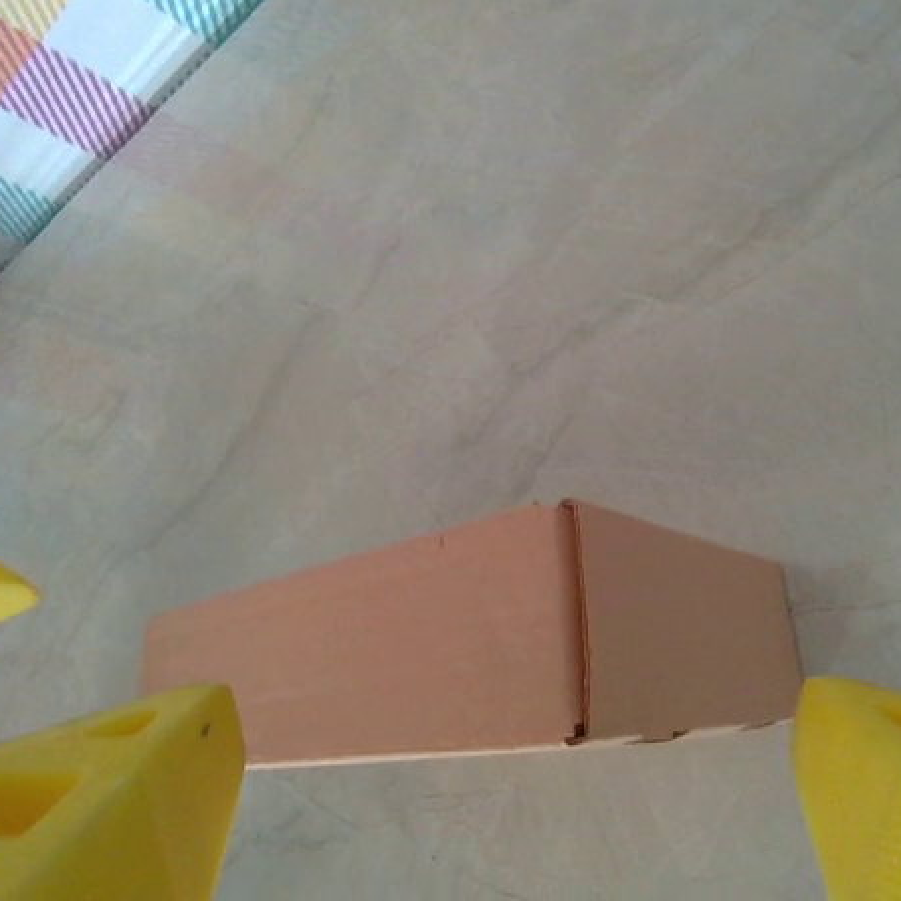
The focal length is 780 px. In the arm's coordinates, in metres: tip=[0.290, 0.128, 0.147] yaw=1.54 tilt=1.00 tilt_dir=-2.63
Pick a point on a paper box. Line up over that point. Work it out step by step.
Paper box: pixel (474, 644)
Where the gripper would land: (855, 714)
Offset right in the picture ≈ -0.034 m
Offset up in the picture ≈ 0.013 m
Picture right, in the arm's axes = (cos(yaw), sin(yaw)) = (cos(1.54), sin(1.54)) = (0.031, 1.000)
Picture up, in the arm's axes = (-sin(yaw), cos(yaw)) = (-1.000, 0.031)
Move = offset right × picture right + offset up × picture up = -0.034 × (0.031, 1.000) + 0.013 × (-1.000, 0.031) = (-0.014, -0.034) m
Goal = tip + move = (0.290, 0.128) + (-0.014, -0.034) = (0.276, 0.094) m
Length of the move = √((-0.014)² + (-0.034)²) = 0.037 m
Lined up before the move (within 0.02 m)? 0.037 ≥ 0.02, so no
